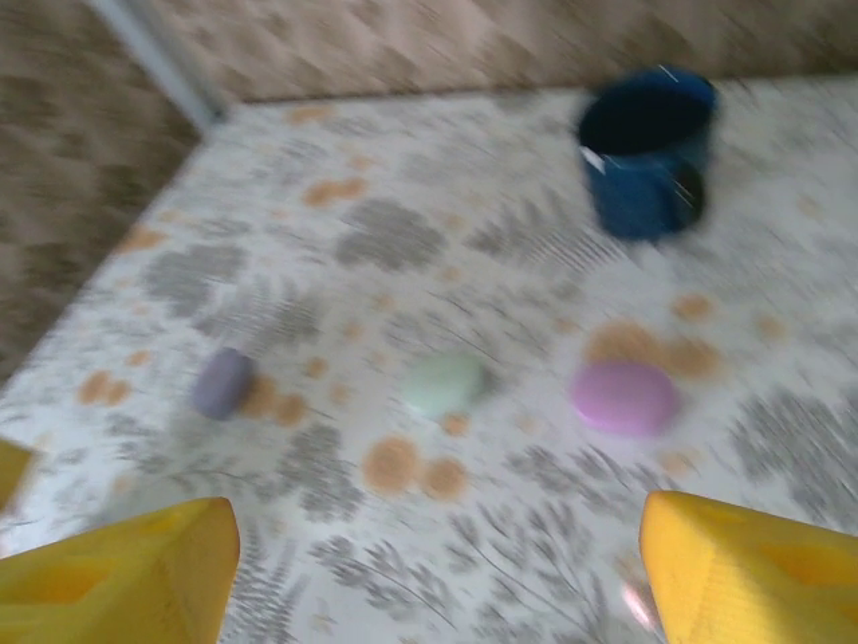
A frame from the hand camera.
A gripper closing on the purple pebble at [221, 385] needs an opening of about 42 mm.
